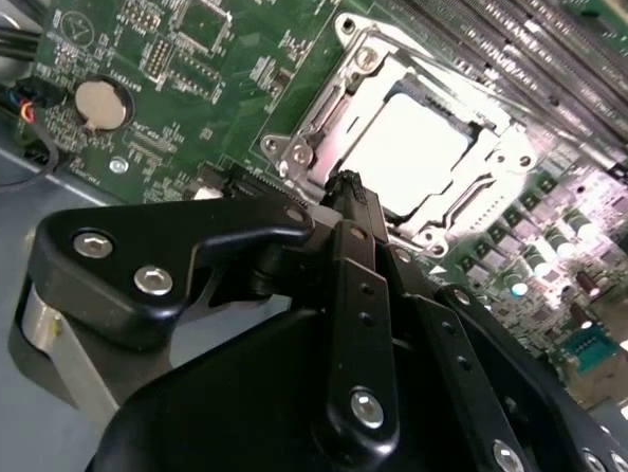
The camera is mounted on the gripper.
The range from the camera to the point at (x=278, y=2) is 153 mm.
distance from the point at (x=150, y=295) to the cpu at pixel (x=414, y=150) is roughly 130 mm
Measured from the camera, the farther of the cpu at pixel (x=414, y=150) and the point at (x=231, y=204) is the cpu at pixel (x=414, y=150).
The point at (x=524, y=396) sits 95 mm from the camera.
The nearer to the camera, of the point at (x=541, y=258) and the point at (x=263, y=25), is the point at (x=263, y=25).
